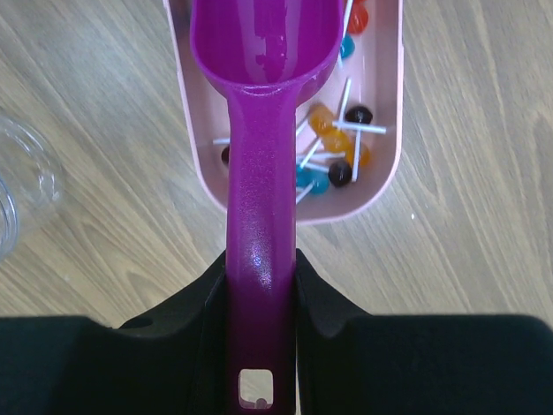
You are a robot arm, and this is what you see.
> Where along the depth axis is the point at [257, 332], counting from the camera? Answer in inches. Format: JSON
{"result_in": 4.2}
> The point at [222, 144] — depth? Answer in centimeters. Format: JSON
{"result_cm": 21.0}
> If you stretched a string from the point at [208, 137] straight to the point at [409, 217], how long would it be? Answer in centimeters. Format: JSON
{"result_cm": 14.2}
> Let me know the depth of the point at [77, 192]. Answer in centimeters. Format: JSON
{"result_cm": 22.1}
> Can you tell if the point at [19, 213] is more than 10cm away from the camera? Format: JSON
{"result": true}
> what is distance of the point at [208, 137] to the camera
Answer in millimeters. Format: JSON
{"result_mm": 208}
